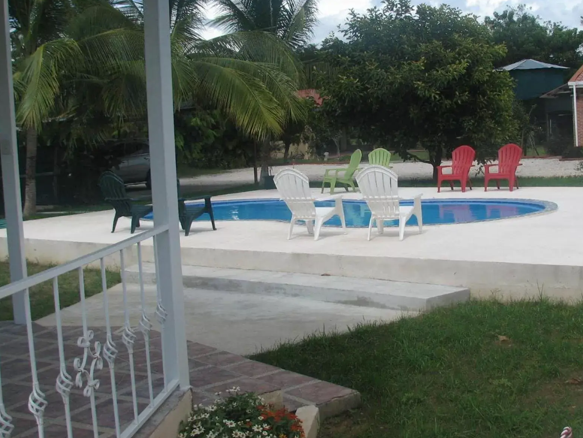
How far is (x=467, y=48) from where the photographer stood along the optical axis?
17061mm

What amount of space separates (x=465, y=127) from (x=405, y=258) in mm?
10660

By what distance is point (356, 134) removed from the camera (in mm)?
18725

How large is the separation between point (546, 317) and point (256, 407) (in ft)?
10.3

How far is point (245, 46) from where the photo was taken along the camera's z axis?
17624 mm

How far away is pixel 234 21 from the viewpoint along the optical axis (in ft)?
68.0

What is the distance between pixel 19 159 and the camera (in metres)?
17.8

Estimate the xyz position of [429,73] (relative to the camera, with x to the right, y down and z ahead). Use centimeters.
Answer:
(328, -346, 1691)

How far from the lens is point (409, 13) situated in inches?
714

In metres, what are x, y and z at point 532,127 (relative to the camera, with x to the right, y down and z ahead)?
(10.16, -3.87, 29.91)

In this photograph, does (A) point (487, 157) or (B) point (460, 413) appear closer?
(B) point (460, 413)

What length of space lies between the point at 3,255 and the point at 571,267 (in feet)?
25.4

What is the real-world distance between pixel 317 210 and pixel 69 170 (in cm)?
1034

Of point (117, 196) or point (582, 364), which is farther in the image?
point (117, 196)

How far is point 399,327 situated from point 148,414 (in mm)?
2935

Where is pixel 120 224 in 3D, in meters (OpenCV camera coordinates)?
(-2.82, 0.09, 12.05)

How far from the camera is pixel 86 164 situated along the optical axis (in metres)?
18.3

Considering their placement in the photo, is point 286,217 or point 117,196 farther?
point 286,217

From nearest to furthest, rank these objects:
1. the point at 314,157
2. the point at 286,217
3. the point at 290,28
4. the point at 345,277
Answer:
the point at 345,277
the point at 286,217
the point at 290,28
the point at 314,157

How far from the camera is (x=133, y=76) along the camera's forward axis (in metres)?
14.3

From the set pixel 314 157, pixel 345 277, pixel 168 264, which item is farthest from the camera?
pixel 314 157

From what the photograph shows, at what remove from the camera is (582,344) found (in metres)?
5.05

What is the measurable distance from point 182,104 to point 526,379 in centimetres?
1480
